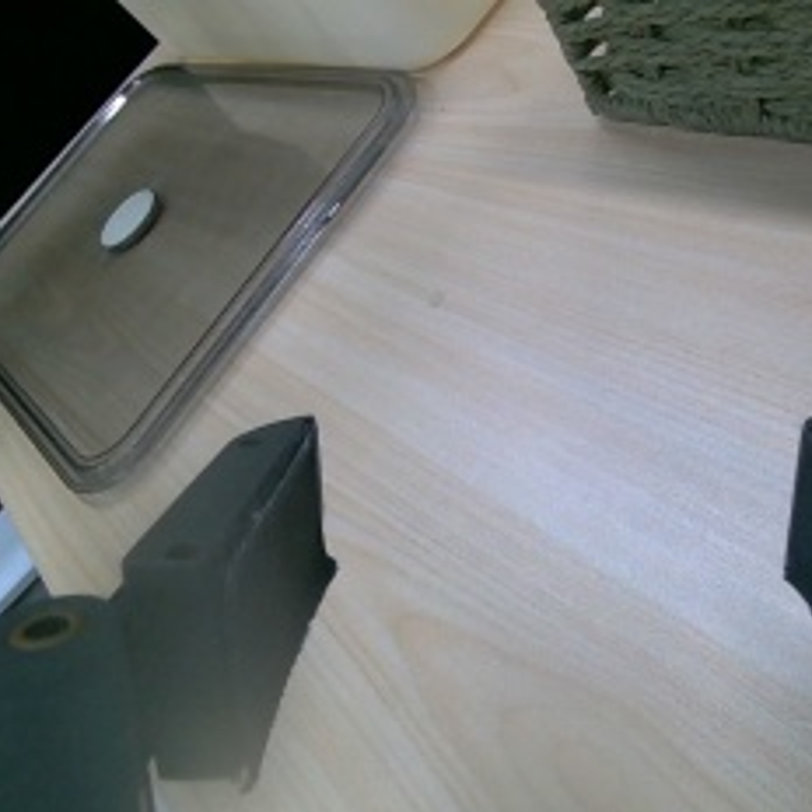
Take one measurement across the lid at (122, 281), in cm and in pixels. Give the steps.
Actual span ≈ 20.5 cm
Endpoints: (12, 411), (303, 70)
Span in the image = sqrt((303 - 12)^2 + (411 - 70)^2) = 448 px
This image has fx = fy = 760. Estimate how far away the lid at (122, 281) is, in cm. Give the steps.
Distance from the camera = focal length * actual span / span in the image = 760 * 20.5 / 448 = 34.8 cm
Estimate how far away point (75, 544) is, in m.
0.263
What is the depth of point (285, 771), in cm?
17.6
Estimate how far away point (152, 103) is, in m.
0.454
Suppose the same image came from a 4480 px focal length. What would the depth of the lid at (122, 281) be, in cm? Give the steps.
Distance from the camera = focal length * actual span / span in the image = 4480 * 20.5 / 448 = 205.0 cm
